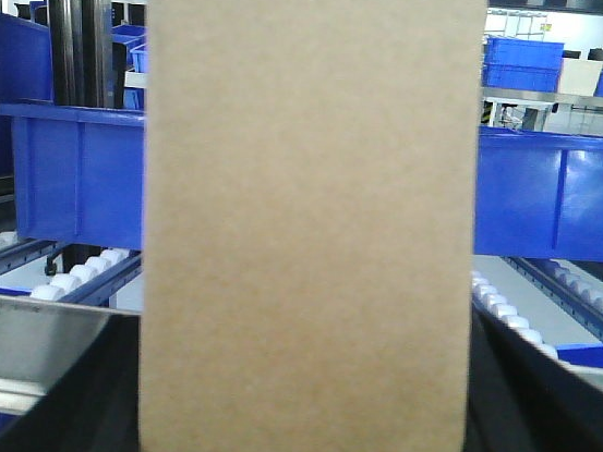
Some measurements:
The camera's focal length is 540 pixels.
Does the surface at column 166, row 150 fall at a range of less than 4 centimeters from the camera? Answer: no
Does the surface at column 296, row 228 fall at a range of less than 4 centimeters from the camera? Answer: no
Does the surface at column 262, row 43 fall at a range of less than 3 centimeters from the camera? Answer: no
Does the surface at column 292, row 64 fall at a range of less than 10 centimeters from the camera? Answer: yes
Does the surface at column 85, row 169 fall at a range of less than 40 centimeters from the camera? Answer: no
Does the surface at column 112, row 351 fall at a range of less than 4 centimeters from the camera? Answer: no
